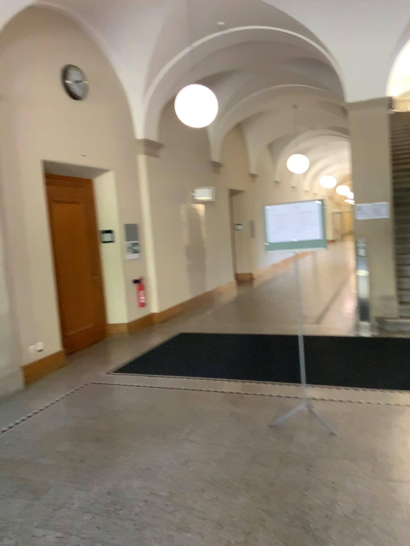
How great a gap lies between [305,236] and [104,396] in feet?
8.37

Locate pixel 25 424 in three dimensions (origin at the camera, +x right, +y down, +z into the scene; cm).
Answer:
(-158, 140, 405)

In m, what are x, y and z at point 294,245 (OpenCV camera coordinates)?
(0.73, -0.17, 3.68)

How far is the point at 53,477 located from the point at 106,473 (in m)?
0.37

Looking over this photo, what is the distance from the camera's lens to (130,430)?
12.4 feet

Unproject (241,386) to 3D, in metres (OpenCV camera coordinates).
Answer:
(0.38, 1.20, 4.62)

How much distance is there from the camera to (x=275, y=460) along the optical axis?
10.3 ft

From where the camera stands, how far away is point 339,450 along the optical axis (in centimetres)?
322

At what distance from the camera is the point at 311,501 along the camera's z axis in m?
2.67

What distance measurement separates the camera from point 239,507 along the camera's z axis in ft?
8.75

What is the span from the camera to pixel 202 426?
3756mm

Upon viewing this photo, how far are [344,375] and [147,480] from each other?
246cm

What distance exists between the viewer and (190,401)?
4.33 meters

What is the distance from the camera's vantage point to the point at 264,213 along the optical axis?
367cm

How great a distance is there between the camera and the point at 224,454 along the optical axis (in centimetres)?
328
